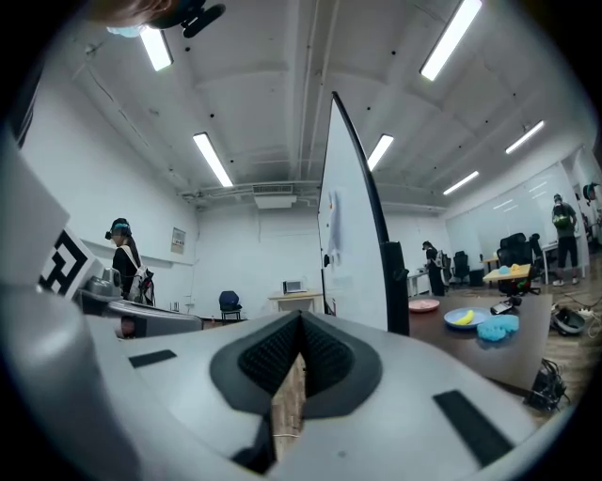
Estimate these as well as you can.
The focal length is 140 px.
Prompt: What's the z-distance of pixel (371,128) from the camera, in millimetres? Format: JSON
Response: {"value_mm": 2142}

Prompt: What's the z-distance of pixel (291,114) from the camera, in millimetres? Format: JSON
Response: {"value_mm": 1642}

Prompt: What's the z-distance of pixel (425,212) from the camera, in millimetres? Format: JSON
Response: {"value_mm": 4021}

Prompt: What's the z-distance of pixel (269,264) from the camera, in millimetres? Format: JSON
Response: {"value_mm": 3284}

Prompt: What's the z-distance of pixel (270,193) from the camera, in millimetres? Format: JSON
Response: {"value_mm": 2935}

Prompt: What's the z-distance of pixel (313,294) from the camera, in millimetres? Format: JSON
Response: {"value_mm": 2361}

